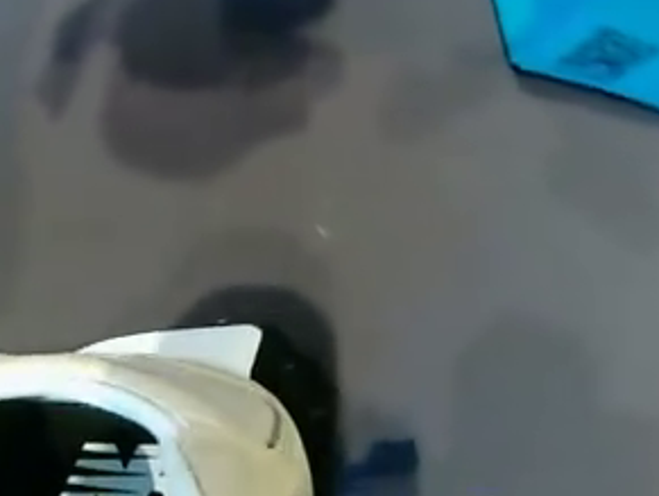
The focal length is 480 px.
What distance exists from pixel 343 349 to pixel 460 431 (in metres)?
0.066

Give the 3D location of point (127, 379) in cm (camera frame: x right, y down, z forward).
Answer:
(-4.8, 3.0, 10.3)

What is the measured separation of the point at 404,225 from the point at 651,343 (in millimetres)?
160

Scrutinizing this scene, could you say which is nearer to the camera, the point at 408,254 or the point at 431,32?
the point at 408,254

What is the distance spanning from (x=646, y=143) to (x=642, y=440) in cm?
17.3

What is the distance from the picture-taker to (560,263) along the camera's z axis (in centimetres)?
21.6

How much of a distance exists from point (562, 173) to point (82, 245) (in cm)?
22.9

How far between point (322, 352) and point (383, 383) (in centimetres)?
2.9

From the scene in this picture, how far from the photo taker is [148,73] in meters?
0.199

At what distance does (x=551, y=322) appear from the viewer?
21.1 centimetres

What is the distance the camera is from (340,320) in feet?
0.638

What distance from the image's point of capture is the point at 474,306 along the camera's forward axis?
20.5cm

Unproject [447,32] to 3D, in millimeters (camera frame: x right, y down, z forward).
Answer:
(61, -114, 226)

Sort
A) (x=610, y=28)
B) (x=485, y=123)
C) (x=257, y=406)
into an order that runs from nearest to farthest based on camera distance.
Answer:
(x=257, y=406)
(x=610, y=28)
(x=485, y=123)

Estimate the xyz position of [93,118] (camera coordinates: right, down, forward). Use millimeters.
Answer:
(-103, -62, 192)

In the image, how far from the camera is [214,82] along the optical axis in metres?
0.202

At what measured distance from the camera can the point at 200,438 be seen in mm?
91

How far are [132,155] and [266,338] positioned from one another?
0.321 ft

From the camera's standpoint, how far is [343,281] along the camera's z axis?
0.647 feet

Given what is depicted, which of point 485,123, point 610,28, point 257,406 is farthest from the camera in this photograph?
point 485,123

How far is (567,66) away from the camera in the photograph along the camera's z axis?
8.46 inches

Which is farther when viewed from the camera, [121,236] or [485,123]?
[485,123]
